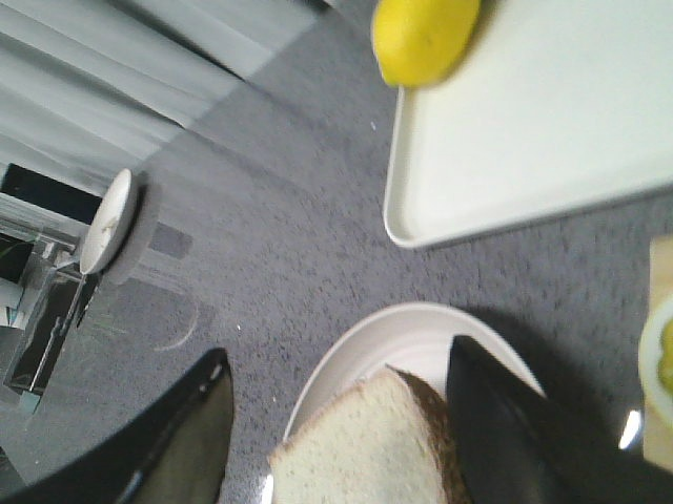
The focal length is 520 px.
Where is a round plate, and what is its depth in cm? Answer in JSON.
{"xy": [124, 188], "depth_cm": 102.3}
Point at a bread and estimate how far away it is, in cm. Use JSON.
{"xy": [380, 446], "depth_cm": 21.2}
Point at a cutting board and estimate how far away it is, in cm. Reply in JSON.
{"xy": [657, 436], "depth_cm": 17.6}
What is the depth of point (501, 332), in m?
0.255
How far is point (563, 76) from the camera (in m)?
0.290
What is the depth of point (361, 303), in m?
0.345
